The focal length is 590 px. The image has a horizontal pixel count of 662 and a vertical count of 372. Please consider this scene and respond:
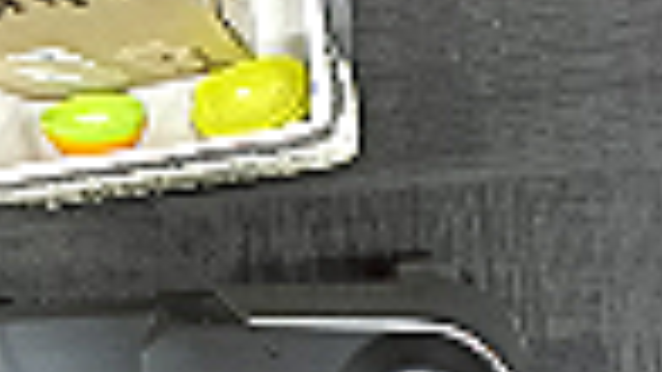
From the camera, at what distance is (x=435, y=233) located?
619 mm

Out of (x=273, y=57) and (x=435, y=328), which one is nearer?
(x=435, y=328)

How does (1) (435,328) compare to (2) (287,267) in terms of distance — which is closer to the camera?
(1) (435,328)

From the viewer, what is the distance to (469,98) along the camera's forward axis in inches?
24.69

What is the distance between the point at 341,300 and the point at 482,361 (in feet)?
0.330

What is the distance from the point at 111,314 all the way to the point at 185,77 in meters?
0.303

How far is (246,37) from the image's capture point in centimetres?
58.8

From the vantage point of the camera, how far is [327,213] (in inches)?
24.94

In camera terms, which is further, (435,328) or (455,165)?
(455,165)

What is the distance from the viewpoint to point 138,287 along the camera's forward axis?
0.652 meters

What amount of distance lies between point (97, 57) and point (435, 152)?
0.346 m

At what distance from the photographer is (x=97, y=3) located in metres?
0.416

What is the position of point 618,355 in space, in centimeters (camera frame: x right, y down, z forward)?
(25.6, 15.4, 59.0)

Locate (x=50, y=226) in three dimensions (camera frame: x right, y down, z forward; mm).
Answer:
(-339, 49, 669)

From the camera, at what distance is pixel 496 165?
0.618 meters

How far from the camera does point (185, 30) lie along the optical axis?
0.504 meters

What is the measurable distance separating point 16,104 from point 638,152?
633 millimetres

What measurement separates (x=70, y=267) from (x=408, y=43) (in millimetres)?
458

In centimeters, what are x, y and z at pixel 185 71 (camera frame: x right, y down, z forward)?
(-15.4, -12.2, 61.2)

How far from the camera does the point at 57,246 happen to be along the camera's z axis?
0.666 meters

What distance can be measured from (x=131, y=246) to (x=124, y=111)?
0.165 m
